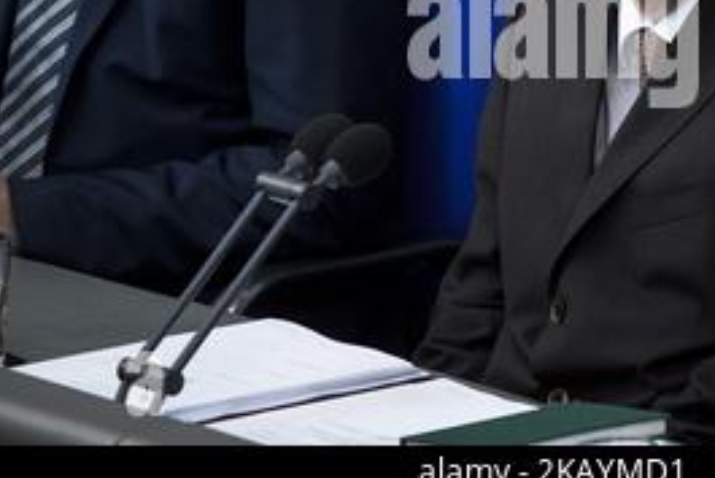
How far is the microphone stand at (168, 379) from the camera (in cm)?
513.7
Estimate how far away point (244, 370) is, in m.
5.523
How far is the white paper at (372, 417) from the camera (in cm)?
526.2
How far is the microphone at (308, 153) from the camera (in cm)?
530.9
